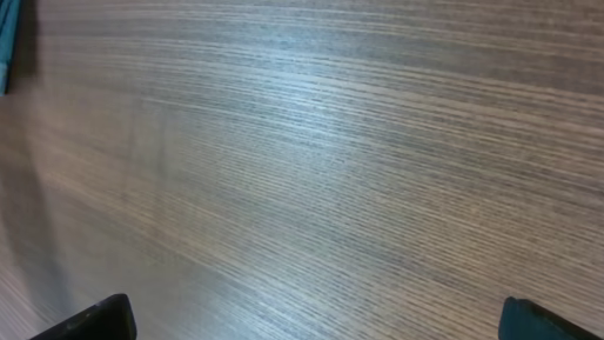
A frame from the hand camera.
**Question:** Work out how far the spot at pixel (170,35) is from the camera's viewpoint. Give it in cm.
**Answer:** 28.0 centimeters

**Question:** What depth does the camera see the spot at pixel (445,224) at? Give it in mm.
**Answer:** 183 millimeters

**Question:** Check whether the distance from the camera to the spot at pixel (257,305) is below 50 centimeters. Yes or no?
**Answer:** yes

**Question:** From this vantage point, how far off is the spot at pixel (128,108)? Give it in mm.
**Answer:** 309 millimeters

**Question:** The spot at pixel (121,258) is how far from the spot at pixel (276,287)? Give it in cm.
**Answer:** 15.6 centimeters

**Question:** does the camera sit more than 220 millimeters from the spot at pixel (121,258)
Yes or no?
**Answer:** yes

